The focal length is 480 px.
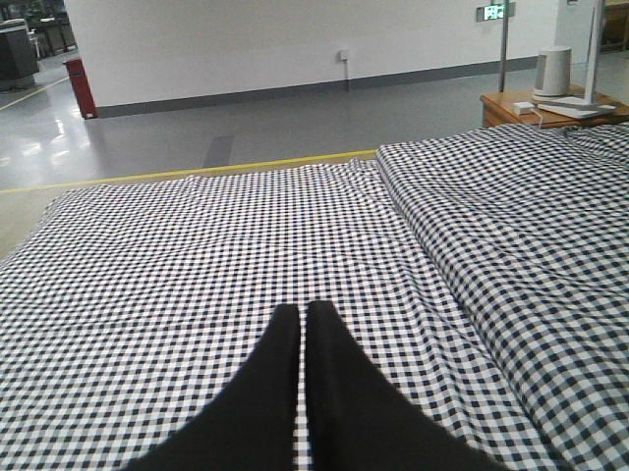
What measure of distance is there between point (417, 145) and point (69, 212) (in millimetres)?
1007

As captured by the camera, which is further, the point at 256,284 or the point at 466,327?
the point at 256,284

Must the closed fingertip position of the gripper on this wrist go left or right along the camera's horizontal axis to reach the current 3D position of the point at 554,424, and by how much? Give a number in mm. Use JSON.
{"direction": "right", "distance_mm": 282}

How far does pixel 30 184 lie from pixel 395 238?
306.4 cm

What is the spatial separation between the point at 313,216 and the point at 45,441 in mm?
714

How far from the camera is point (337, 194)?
129.3cm

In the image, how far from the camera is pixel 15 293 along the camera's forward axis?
1.020m

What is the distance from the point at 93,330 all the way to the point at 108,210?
1.873ft

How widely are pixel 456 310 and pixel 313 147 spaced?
2.626 meters

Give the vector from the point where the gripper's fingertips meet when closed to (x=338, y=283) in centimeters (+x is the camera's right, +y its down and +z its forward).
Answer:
(6.5, 10.1, 80.2)

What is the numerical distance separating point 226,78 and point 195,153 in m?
1.506

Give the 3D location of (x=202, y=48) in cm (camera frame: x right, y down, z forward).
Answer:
(-94.7, -155.1, 455.3)

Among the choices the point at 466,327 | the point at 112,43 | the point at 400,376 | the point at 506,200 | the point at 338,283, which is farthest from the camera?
the point at 112,43

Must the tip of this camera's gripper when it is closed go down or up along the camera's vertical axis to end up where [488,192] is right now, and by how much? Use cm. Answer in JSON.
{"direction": "up", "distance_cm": 7.7}

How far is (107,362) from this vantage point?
0.792 meters

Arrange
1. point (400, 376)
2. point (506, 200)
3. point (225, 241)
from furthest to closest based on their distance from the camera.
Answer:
point (225, 241) → point (506, 200) → point (400, 376)

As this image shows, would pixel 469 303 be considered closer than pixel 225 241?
Yes

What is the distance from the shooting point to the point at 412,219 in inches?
41.89

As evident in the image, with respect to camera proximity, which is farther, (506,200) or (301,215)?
(301,215)

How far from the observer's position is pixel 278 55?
15.157ft

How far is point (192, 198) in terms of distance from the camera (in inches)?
54.57

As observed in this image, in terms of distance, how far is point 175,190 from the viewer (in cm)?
145.8

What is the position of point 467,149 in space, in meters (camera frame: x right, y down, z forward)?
(0.426, -0.170, 1.277)

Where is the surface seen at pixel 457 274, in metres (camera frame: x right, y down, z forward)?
(0.261, 0.102, 0.831)

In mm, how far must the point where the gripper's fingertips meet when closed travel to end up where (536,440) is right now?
588

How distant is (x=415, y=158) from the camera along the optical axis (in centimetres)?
130.4

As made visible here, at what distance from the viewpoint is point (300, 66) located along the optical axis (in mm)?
4676
